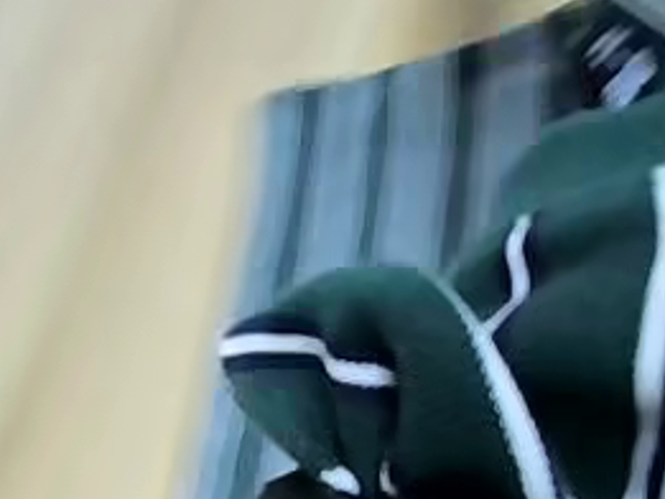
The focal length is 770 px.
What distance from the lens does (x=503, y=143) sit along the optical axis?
0.948ft

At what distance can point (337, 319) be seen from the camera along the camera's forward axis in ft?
0.269

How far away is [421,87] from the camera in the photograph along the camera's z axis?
327 mm

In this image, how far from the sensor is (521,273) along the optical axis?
0.310 feet

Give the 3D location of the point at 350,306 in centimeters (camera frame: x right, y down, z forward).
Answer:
(0.2, 0.6, 8.1)

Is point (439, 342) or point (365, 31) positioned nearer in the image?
point (439, 342)

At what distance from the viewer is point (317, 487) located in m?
0.077

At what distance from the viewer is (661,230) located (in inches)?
3.13

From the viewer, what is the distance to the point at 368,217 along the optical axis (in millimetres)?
302

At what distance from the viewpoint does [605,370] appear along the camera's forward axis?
7.9cm

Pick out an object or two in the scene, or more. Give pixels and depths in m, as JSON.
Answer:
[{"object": "T-shirt", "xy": [645, 375], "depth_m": 0.077}]

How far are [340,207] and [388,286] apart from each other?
0.234m

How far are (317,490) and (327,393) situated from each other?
1.1 centimetres

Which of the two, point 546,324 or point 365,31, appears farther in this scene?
point 365,31

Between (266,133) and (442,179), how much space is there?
0.101 metres

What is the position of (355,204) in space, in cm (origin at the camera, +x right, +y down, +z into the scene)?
(0.9, -1.6, 30.8)
